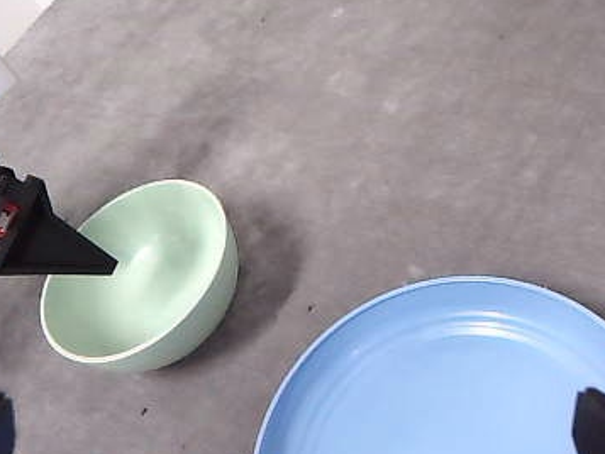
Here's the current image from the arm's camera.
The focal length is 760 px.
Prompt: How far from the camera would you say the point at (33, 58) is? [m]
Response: About 0.83 m.

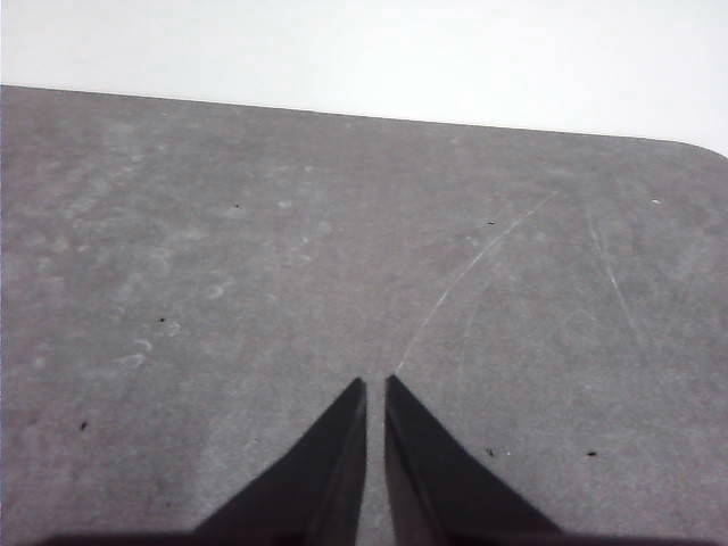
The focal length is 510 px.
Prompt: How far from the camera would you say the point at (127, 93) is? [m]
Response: About 0.67 m.

